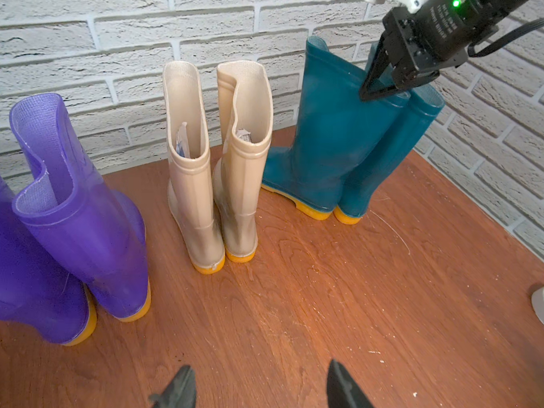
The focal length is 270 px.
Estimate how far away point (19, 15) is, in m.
0.396
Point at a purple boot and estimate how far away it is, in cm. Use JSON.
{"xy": [84, 220], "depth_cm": 22.0}
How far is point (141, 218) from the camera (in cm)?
49.2
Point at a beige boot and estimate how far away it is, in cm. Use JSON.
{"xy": [190, 192], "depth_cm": 28.2}
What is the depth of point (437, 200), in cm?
62.2
